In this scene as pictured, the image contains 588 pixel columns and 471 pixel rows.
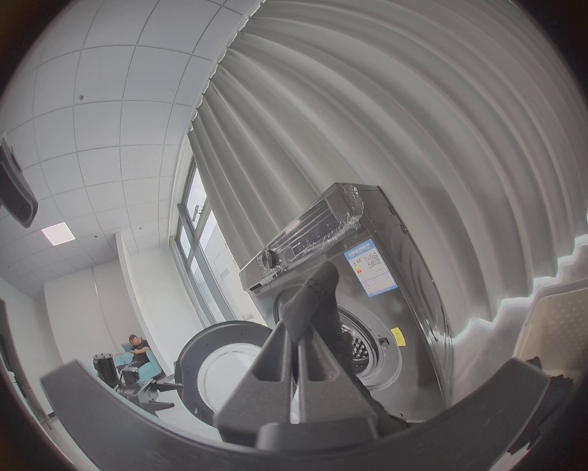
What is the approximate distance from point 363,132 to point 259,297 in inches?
33.43

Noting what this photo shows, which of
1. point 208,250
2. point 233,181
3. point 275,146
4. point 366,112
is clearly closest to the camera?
point 366,112

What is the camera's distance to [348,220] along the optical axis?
288mm

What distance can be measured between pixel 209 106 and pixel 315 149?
1.378 meters

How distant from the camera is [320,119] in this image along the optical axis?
65.2 centimetres

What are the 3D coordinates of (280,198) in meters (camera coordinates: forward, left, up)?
(0.997, 0.088, 0.237)

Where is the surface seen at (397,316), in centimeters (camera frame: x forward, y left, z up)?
(27.0, -21.3, -16.6)

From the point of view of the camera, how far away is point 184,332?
275.2cm

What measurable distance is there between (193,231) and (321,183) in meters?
2.801

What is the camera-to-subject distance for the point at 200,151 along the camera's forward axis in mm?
1473

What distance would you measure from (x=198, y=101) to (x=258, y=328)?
94.57 inches

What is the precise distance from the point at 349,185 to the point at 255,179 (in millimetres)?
879

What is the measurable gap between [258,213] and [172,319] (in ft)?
11.768

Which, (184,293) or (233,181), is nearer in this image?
(233,181)

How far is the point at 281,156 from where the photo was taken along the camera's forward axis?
3.115 feet

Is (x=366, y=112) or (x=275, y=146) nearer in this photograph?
(x=366, y=112)

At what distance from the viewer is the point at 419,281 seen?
352mm

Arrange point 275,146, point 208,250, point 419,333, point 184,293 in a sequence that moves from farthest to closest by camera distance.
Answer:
point 184,293, point 208,250, point 275,146, point 419,333

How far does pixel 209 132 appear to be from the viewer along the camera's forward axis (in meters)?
1.286

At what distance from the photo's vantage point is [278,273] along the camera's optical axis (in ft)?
1.546

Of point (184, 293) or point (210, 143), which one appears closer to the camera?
point (210, 143)

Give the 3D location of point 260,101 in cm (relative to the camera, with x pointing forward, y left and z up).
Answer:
(86.8, 22.8, 90.2)

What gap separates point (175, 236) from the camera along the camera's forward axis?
3.518 meters
